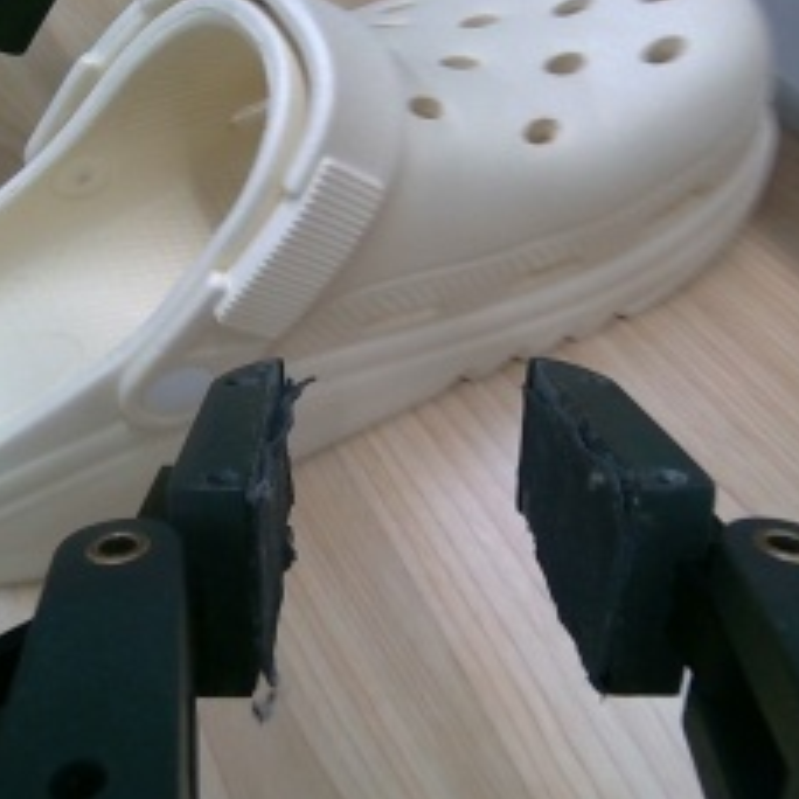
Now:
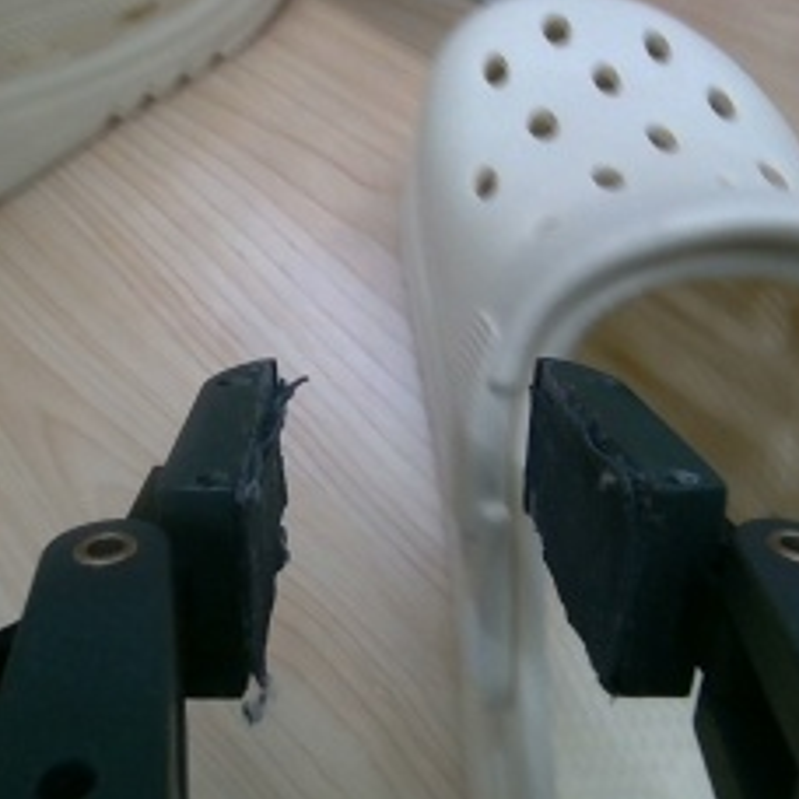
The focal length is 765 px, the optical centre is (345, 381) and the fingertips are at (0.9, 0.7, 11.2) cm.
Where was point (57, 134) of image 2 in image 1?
[385, 400]
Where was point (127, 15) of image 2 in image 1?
[534, 270]
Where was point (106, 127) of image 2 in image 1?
[447, 389]
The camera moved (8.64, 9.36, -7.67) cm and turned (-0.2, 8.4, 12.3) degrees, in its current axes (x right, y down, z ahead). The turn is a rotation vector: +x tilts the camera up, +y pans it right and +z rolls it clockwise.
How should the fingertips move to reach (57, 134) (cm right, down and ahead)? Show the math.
In image 1: (385, 400)
Lens distortion: small
Corrected for the turn = (385, 400) rotated by (0.2, -8.4, -12.3) degrees = (276, 400)
Disparity in y = 400 - 134 = 266 px
Pixels from centre = 400 - 381 = 19 px
Depth = (focal length × move down - pixels from centre × move ahead) / disparity = (765 × 9.36 - 19 × (-7.67)) / 266 = (7160.4 - (-145.73)) / 266 = 7306.13 / 266 = 27.5 cm
Right of the camera = (x - centre x) × depth / focal length = (57 - 345) × 27.5 / 765 = -10.4 cm
Down from the camera = (y - centre y) × depth / focal length = (134 - 381) × 27.5 / 765 = -8.9 cm
Offset = (right, down, depth) - fingertips = (-10.4, -8.9, 27.5) - (0.9, 0.7, 11.2) = (-11.3, -9.6, 16.3) cm
Between the fingers? no
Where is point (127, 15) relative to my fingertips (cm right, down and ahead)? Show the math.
In image 1: (534, 270)
Lens distortion: small
Corrected for the turn = (534, 270) rotated by (0.2, -8.4, -12.3) degrees = (392, 245)
Disparity in x = 392 - 127 = 265 px
Pixels from centre = 392 - 345 = 47 px
Depth = (focal length × move right - pixels from centre × move ahead) / disparity = (765 × 8.64 - 47 × (-7.67)) / 265 = (6609.6 - (-360.49)) / 265 = 6970.09 / 265 = 26.3 cm
Right of the camera = (x - centre x) × depth / focal length = (127 - 345) × 26.3 / 765 = -7.5 cm
Down from the camera = (y - centre y) × depth / focal length = (15 - 381) × 26.3 / 765 = -12.6 cm
Offset = (right, down, depth) - fingertips = (-7.5, -12.6, 26.3) - (0.9, 0.7, 11.2) = (-8.4, -13.3, 15.1) cm
Between the fingers? no
